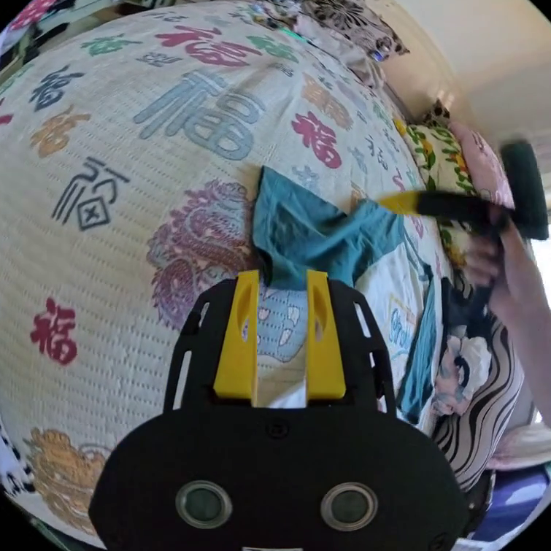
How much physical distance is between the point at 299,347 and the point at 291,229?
15.0 cm

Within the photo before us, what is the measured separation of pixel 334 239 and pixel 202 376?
277 mm

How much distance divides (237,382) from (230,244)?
171mm

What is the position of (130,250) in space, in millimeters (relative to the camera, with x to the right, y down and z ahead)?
(-134, -22, 161)

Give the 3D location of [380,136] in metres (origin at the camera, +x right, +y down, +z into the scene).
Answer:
(0.393, -0.523, 0.599)

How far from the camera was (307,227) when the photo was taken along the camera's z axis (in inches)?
10.83

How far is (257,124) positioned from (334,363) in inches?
13.12

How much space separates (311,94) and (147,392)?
0.647 meters

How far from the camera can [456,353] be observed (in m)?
0.565

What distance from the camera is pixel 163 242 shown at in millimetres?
179

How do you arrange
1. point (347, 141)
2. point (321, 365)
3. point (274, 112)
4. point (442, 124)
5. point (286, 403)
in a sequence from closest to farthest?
point (321, 365), point (286, 403), point (274, 112), point (347, 141), point (442, 124)

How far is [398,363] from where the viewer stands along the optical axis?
1.188 feet

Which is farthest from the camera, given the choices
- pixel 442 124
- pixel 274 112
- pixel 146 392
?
pixel 442 124

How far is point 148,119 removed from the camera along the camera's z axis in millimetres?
177

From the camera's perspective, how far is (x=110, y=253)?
0.492ft

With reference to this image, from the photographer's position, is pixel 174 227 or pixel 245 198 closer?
pixel 174 227

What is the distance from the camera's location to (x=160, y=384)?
0.518ft

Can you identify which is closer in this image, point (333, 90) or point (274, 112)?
point (274, 112)

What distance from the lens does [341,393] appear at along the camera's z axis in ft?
0.199

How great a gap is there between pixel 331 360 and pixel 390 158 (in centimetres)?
80.0

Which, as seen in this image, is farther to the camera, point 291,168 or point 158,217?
point 291,168

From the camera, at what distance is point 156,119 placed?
182mm

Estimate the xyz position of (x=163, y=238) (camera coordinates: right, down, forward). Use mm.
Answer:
(-108, -35, 180)
